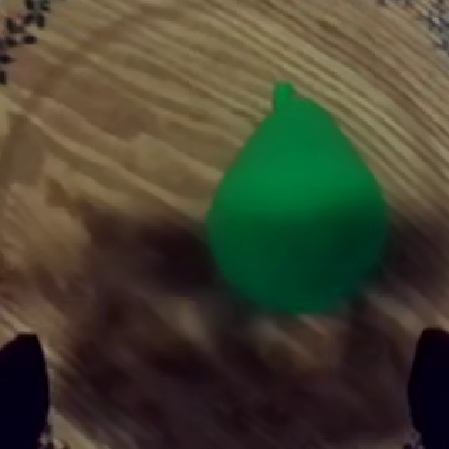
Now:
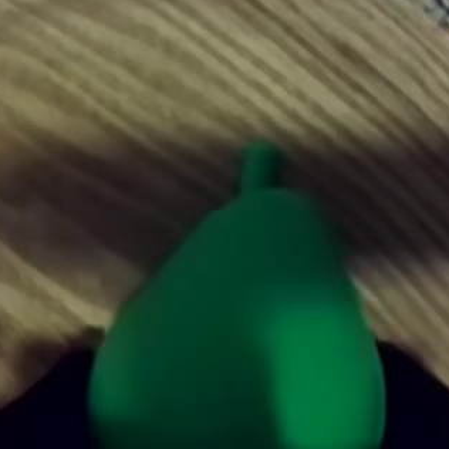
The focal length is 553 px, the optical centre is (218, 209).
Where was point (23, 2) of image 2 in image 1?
[127, 14]
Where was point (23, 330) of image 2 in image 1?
[132, 221]
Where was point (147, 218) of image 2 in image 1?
[214, 136]
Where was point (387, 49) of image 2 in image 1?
[347, 21]
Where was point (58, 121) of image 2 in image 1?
[155, 84]
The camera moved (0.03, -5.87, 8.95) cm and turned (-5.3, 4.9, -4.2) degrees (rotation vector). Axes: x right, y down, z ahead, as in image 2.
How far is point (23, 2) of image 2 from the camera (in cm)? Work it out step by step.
In image 1: (127, 14)
Lens distortion: too large to triangulate
Depth by eye ≈ 14.4 cm
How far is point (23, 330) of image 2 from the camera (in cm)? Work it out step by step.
In image 1: (132, 221)
Lens distortion: too large to triangulate
Depth by eye ≈ 16.1 cm
